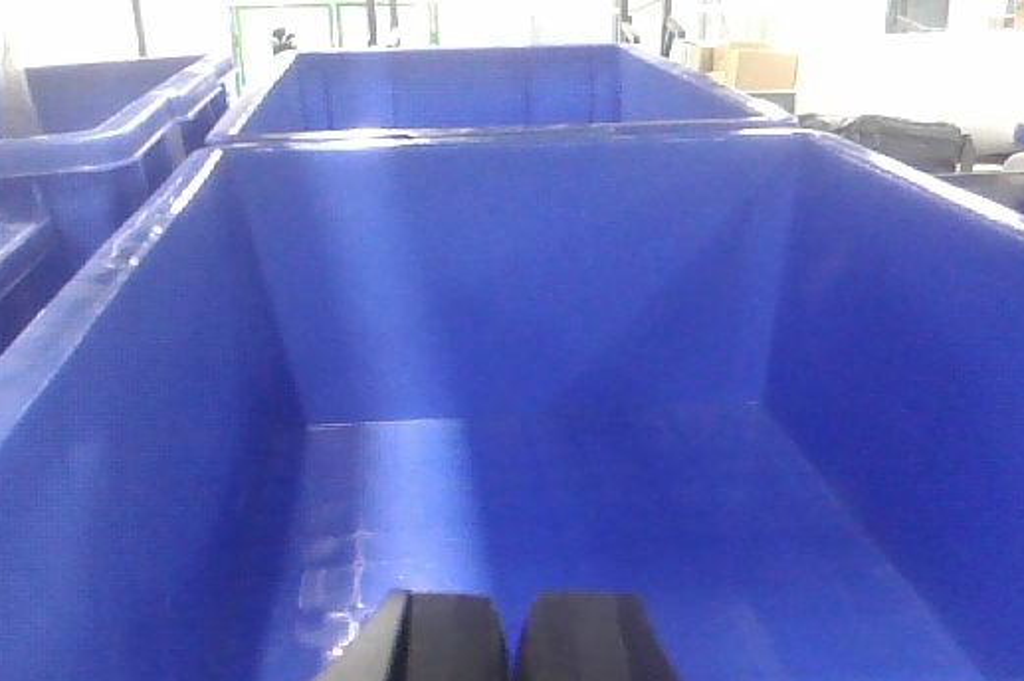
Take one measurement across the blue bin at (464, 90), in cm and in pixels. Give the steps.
Physical size ≈ 33.3 cm
Edge pixels: (243, 98), (714, 82)
Apparent size = sqrt((714 - 243)^2 + (98 - 82)^2) = 471 px
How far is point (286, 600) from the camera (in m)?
0.439
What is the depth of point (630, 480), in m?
0.532
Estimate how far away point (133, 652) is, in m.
0.307
